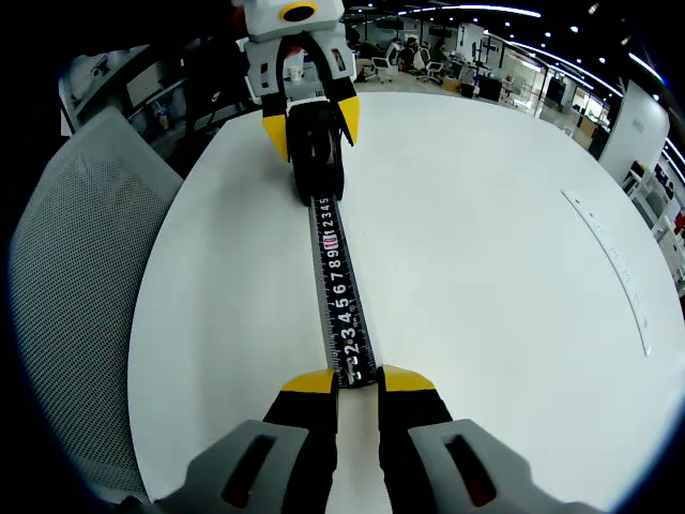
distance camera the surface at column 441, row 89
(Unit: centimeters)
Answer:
Approx. 301.0 centimeters
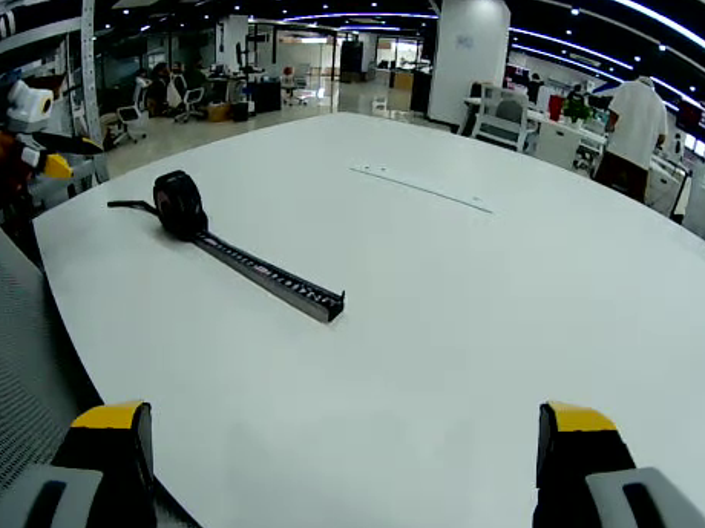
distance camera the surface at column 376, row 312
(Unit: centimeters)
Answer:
Approx. 32.9 centimeters
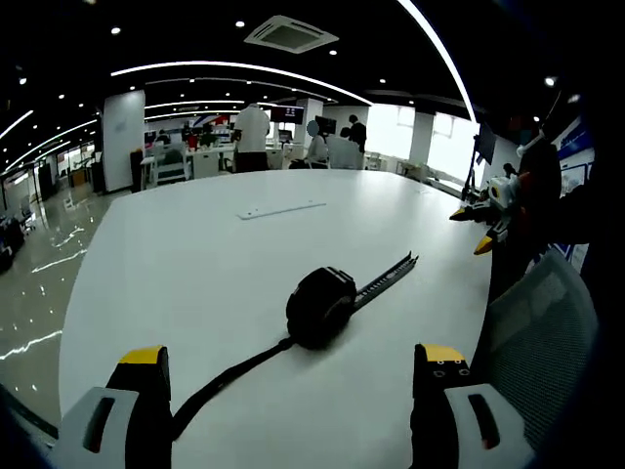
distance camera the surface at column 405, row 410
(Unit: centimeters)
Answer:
Approx. 15.0 centimeters
